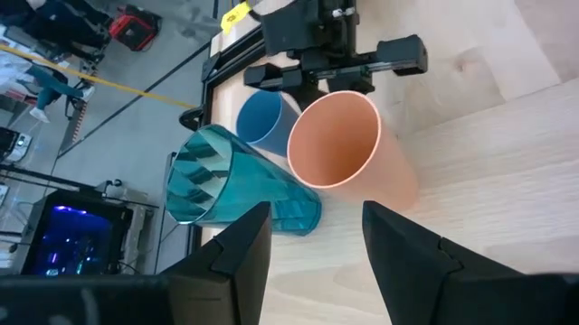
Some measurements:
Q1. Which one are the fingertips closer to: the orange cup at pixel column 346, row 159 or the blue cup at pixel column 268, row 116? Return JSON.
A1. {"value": "orange cup"}

